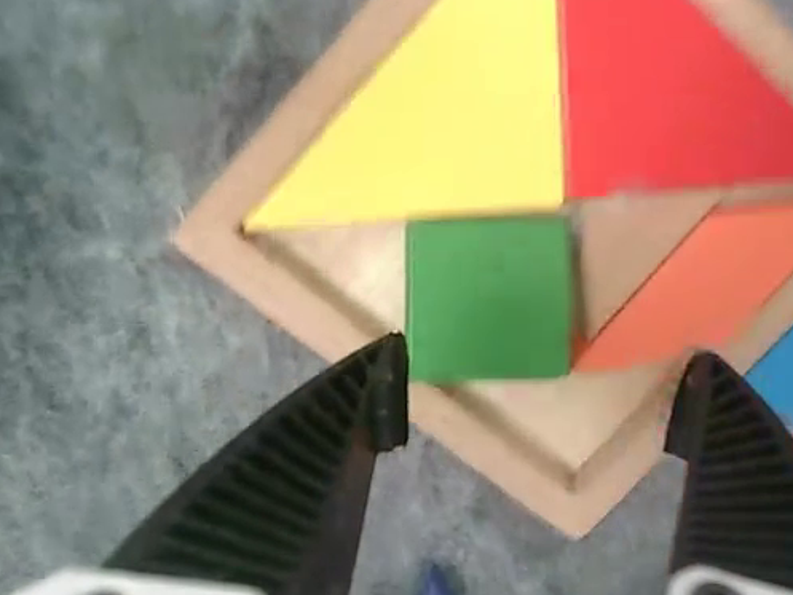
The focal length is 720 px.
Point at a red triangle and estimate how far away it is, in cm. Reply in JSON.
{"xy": [670, 110], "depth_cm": 16.4}
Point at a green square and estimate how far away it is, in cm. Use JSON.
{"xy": [490, 279], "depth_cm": 16.5}
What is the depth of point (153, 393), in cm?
16.7
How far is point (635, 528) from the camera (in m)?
0.187
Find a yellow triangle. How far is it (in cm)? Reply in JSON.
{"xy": [450, 131], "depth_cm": 16.0}
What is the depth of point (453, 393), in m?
0.171
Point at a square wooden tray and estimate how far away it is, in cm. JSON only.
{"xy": [565, 445], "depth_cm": 17.9}
